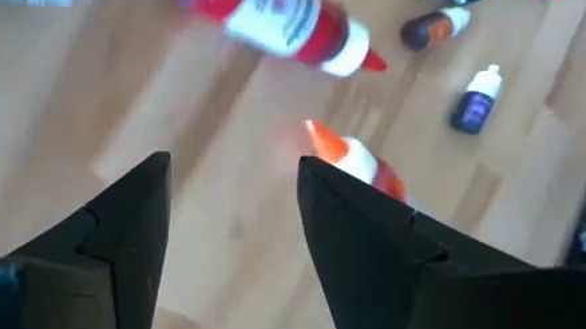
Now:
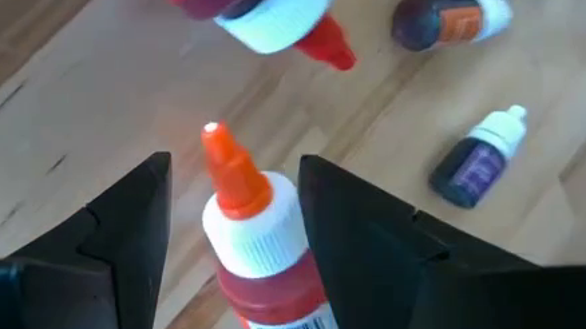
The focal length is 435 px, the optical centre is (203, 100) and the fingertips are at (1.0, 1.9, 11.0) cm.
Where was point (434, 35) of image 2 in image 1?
[426, 40]
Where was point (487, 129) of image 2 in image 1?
[477, 83]
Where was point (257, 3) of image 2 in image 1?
[336, 54]
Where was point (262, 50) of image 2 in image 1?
[342, 75]
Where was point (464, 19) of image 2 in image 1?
[441, 27]
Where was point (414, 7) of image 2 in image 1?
[410, 29]
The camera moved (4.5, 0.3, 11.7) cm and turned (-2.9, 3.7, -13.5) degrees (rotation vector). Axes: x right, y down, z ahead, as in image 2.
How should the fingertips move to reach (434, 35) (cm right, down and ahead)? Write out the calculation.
In image 1: (426, 40)
Lens distortion: small
Corrected for the turn = (426, 40) rotated by (2.9, -3.7, 13.5) degrees = (403, 69)
Parallax in y = 69 − 35 = 34 px
Pixels from centre = 69 − 100 = -31 px
Depth = (focal length × move down − pixels from centre × move ahead) ÷ parallax = (435 × 0.3 − (-31) × 11.7) ÷ 34 = (130.5 − (-362.7)) ÷ 34 = 493.2 ÷ 34 = 14.5 cm
Right of the camera = (x − centre x) × depth ÷ focal length = (434 − 203) × 14.5 ÷ 435 = 7.7 cm
Down from the camera = (y − centre y) × depth ÷ focal length = (35 − 100) × 14.5 ÷ 435 = -2.2 cm
From the fingertips = (right, down, depth) − fingertips = (7.7, -2.2, 14.5) − (1.0, 1.9, 11.0) = (6.7, -4.1, 3.5) cm
Between the fingers? no
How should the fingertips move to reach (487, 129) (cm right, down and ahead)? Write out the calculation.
In image 1: (477, 83)
Lens distortion: small
Corrected for the turn = (477, 83) rotated by (2.9, -3.7, 13.5) degrees = (438, 121)
Parallax in x = 438 − 487 = -49 px
Pixels from centre = 438 − 203 = 235 px
Depth = (focal length × move right − pixels from centre × move ahead) ÷ parallax = (435 × 4.5 − 235 × 11.7) ÷ (-49) = (1957.5 − 2749.5) ÷ (-49) = -792 ÷ (-49) = 16.2 cm
Right of the camera = (x − centre x) × depth ÷ focal length = (487 − 203) × 16.2 ÷ 435 = 10.6 cm
Down from the camera = (y − centre y) × depth ÷ focal length = (129 − 100) × 16.2 ÷ 435 = 1.1 cm
From the fingertips = (right, down, depth) − fingertips = (10.6, 1.1, 16.2) − (1.0, 1.9, 11.0) = (9.6, -0.8, 5.2) cm
Between the fingers? no
